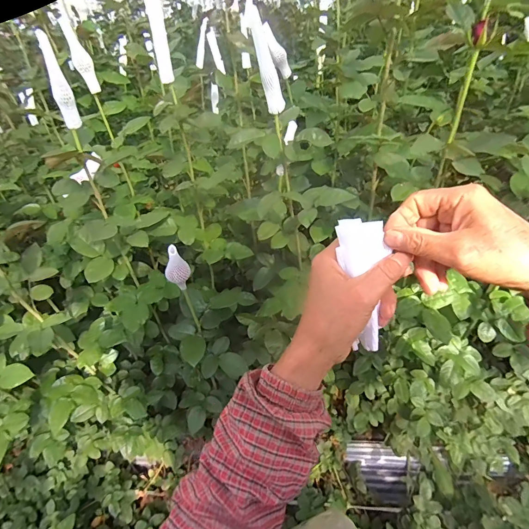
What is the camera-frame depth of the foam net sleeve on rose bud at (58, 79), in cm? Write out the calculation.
Edges: (39, 29), (73, 130)
Actual size across the view ≈ 11.9 cm
Size in the image = √((73 - 39)² + (130 - 29)²) = 107 px
Focal length ≈ 340 px
Depth = focal length · actual size / size in the image = 340 · 11.9 / 107 = 37.8 cm
